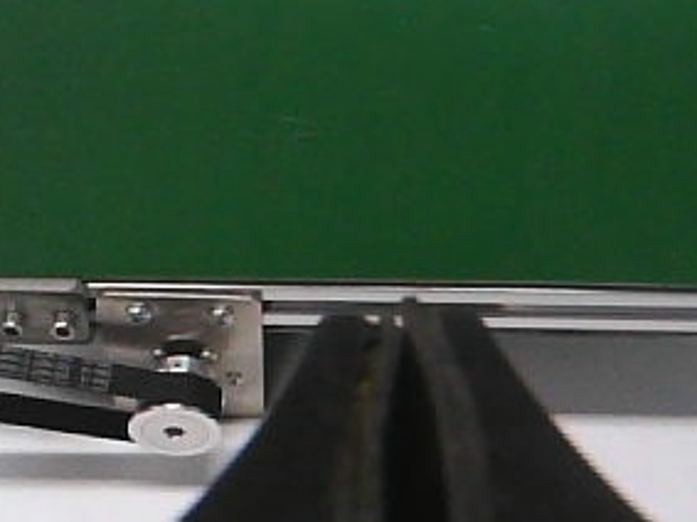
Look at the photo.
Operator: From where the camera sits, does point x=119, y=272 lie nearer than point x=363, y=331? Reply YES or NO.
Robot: NO
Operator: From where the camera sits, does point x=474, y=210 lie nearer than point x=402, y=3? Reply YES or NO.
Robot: YES
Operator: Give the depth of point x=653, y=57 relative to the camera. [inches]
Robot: around 16.5 in
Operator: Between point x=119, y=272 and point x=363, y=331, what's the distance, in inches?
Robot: around 10.2 in
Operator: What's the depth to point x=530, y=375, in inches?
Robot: around 16.7 in
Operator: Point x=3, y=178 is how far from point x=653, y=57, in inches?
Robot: around 8.8 in
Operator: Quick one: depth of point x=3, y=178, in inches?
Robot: around 15.1 in
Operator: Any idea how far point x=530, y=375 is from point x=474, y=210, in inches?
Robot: around 3.0 in
